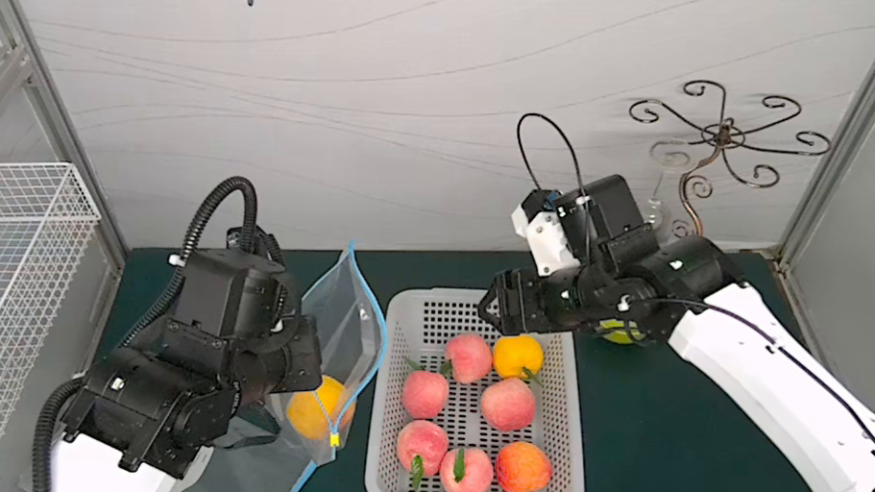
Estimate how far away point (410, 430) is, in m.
0.937
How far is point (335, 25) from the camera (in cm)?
95.0
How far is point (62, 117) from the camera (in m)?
1.032
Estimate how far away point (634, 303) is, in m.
0.561
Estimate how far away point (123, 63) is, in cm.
98.9
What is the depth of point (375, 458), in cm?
87.2
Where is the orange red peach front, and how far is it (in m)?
(522, 468), 0.903 m
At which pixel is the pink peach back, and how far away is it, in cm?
(469, 356), 101.6 cm
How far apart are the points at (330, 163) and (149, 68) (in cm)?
29.1
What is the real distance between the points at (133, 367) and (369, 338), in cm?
35.9
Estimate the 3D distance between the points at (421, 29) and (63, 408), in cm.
70.8
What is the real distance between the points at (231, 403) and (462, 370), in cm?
55.9
